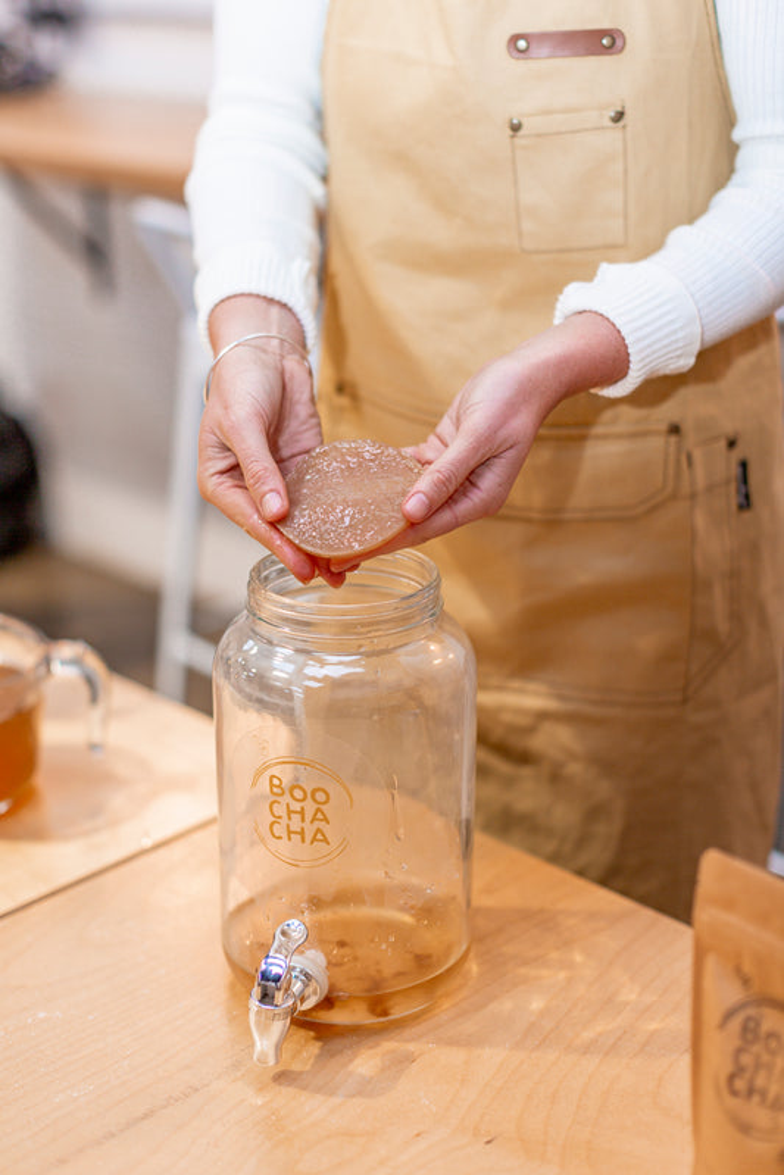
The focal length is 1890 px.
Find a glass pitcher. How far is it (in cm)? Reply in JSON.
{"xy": [346, 786], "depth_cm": 100.4}
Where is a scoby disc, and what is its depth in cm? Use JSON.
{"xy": [347, 497], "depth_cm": 107.4}
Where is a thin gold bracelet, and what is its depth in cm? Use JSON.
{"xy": [250, 340], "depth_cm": 121.5}
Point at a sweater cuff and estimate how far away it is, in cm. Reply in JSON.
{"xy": [640, 318], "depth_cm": 116.9}
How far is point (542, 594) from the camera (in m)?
1.35
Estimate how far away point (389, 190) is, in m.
1.30
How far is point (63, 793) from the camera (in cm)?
124.1
